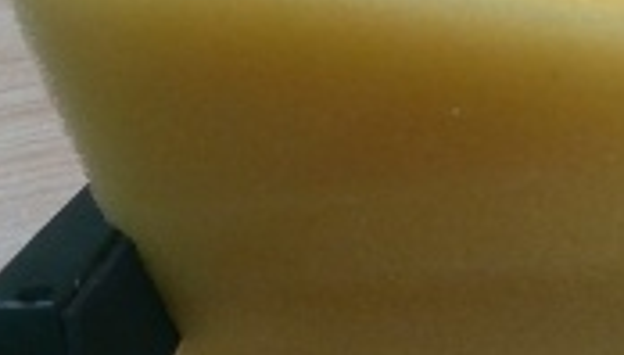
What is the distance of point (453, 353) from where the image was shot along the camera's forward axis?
81 millimetres

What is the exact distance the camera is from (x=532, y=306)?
7.1cm

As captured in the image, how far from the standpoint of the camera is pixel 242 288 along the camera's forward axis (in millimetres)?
75

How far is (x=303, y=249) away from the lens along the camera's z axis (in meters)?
0.068

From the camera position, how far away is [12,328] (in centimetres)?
6.5

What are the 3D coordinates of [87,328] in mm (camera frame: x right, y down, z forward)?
(-19, 13, 67)

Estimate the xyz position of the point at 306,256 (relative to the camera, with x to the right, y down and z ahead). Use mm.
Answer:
(0, 7, 69)

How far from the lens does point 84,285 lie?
6.7 cm

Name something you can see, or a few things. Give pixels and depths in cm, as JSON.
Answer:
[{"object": "sponge", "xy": [521, 112], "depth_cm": 4.8}]

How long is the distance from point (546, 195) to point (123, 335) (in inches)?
1.61

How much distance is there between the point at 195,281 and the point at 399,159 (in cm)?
3.0

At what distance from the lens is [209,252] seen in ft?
0.231

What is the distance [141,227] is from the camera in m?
0.069
